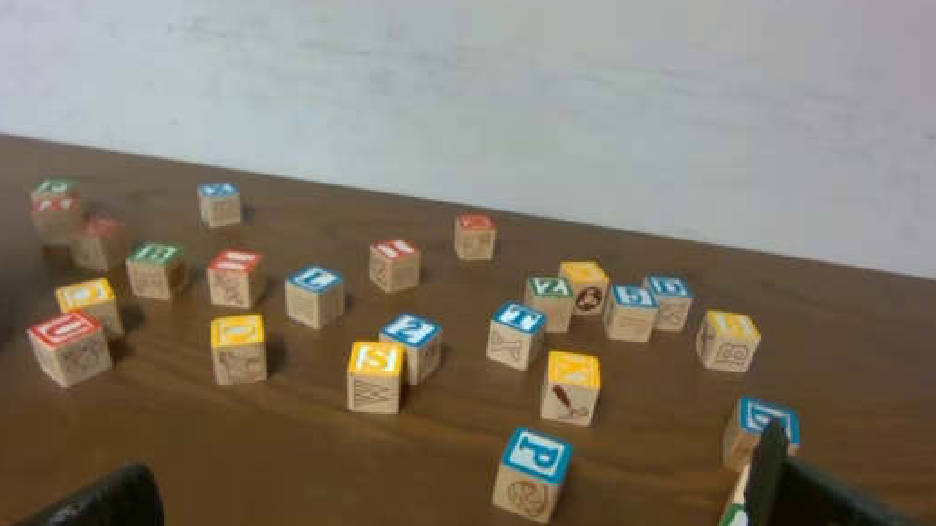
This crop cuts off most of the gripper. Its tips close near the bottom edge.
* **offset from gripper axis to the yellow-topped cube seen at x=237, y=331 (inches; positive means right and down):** -5, 4
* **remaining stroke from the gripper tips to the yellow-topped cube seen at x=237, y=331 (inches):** 10
